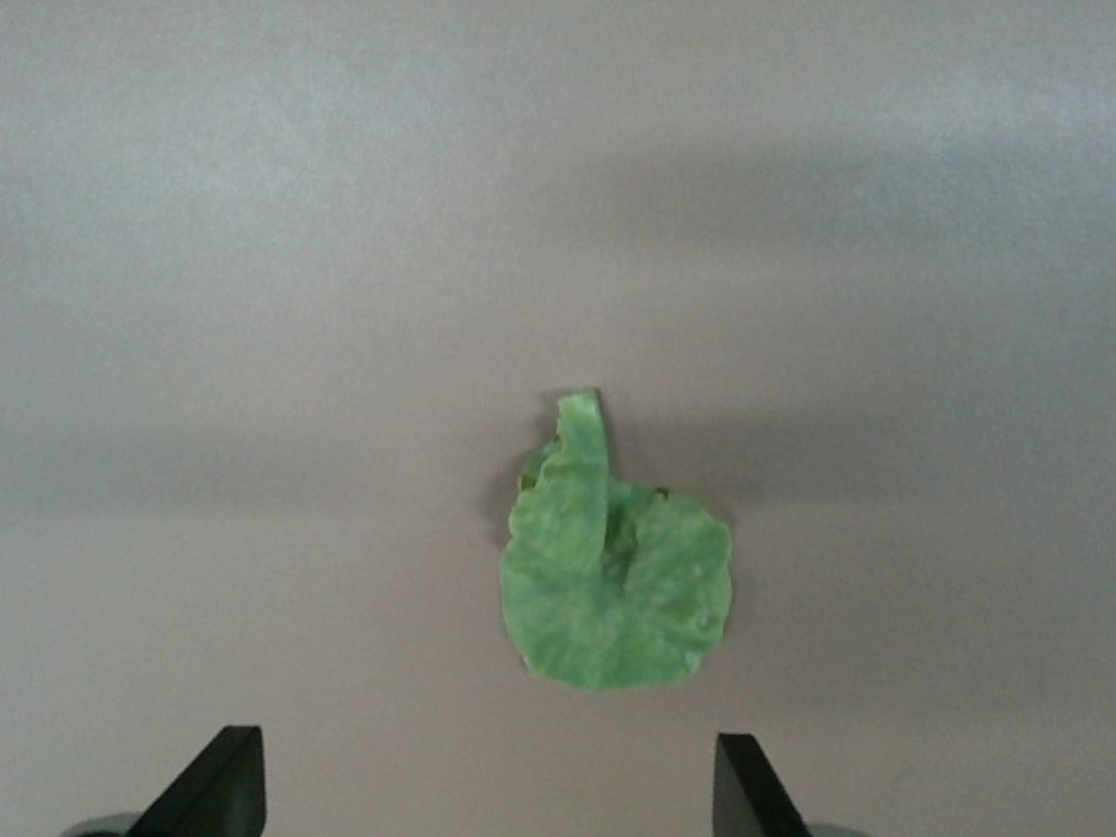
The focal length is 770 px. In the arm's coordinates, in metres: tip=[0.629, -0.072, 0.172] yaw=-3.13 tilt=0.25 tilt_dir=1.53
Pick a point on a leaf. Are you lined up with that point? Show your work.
Leaf: at (615, 563)
Where the gripper would land: (518, 498)
Offset right in the picture ≈ 0.042 m
Offset up in the picture ≈ -0.037 m
Picture right, in the arm's axes = (cos(yaw), sin(yaw)) = (cos(-3.13), sin(-3.13)) = (-1.000, -0.012)
Picture up, in the arm's axes = (-sin(yaw), cos(yaw)) = (0.012, -1.000)
Move = offset right · picture right + offset up · picture up = 0.042 · (-1.000, -0.012) + (-0.037) · (0.012, -1.000) = (-0.042, 0.036) m
Goal = tip + move = (0.629, -0.072) + (-0.042, 0.036) = (0.587, -0.036) m
Distance to move = √((-0.042)² + 0.036²) = 0.055 m
Lined up (within 0.02 m)? 0.055 ≥ 0.02, so no
